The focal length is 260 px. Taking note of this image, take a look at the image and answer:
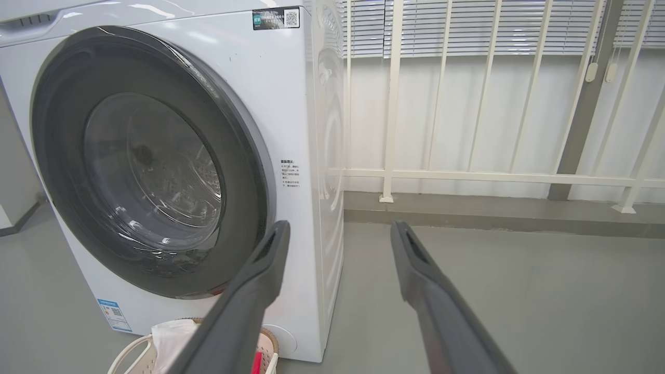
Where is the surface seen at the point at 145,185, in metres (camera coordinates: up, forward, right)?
(0.051, 0.559, -0.414)

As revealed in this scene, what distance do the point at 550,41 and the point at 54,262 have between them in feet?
7.856

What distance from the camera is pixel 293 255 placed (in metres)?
0.494

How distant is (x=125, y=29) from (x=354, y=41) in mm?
1146

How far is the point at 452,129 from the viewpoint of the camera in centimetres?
133.9

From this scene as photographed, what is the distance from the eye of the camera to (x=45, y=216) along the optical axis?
4.879 ft

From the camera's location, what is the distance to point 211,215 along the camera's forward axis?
1.750ft

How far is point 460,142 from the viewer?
1.356m

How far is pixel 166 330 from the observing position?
55.9cm

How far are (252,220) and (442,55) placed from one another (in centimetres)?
122.2

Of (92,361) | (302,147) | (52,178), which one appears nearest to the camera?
(302,147)

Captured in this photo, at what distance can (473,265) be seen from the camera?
99.5 centimetres

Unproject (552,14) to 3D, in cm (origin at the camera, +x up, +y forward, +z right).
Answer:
(82.3, 101.9, 93.5)

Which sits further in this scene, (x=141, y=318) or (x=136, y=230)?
(x=141, y=318)

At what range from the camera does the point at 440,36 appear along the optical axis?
45.53 inches

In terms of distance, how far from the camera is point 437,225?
1296mm

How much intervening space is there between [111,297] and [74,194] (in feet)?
0.997

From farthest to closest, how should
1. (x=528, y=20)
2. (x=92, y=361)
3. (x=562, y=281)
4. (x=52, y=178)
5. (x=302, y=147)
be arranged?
1. (x=528, y=20)
2. (x=562, y=281)
3. (x=92, y=361)
4. (x=52, y=178)
5. (x=302, y=147)

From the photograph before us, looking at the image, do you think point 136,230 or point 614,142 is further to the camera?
point 614,142

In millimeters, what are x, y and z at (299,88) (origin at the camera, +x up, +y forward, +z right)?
(178, 378, -49)

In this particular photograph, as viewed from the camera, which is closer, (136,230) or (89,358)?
(136,230)

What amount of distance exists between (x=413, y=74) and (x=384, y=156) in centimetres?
43.4

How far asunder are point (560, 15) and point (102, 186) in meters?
1.718
